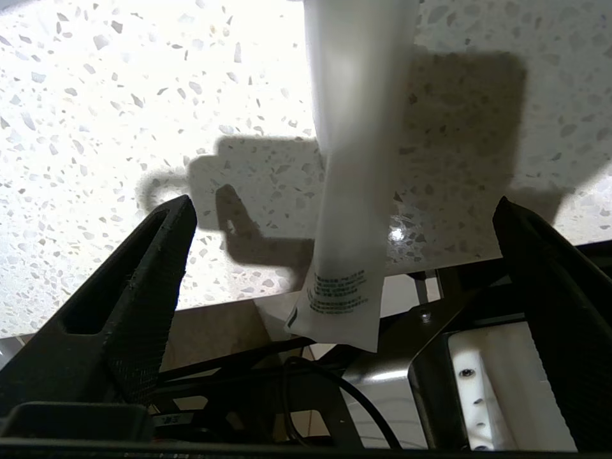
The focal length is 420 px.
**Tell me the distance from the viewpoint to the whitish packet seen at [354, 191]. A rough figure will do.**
It's about 5 in away.

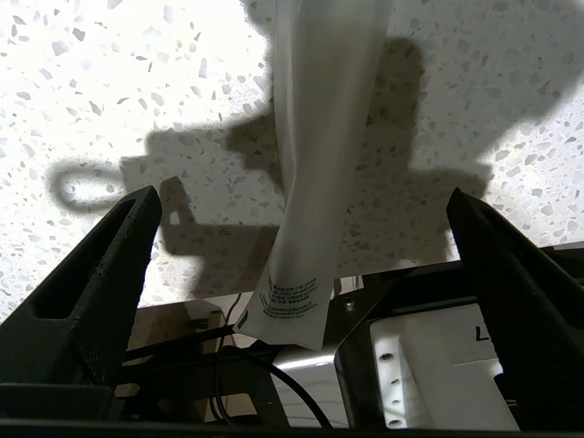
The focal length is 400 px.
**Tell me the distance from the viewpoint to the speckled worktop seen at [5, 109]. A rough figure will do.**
It's about 5 in away.

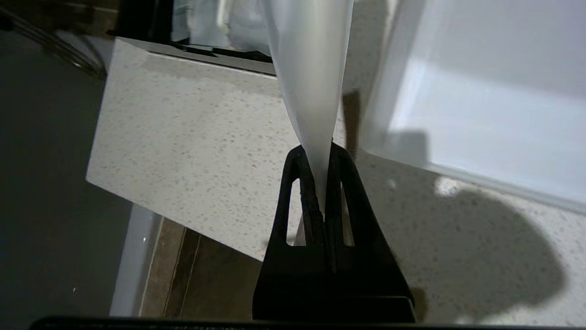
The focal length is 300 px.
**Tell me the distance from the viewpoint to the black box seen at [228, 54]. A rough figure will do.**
It's about 10 in away.

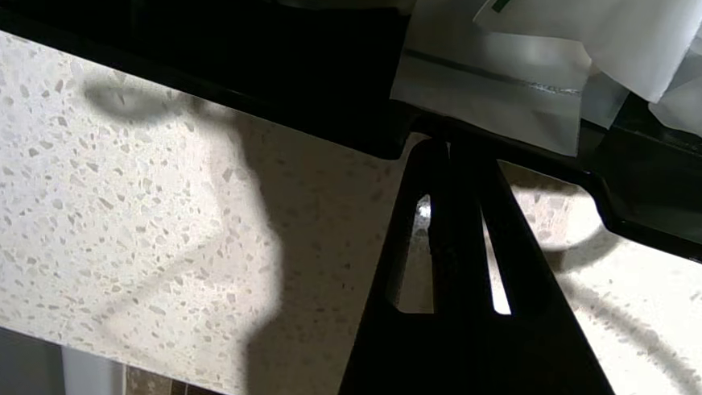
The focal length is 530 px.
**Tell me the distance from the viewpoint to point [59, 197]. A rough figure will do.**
It's about 8 in away.

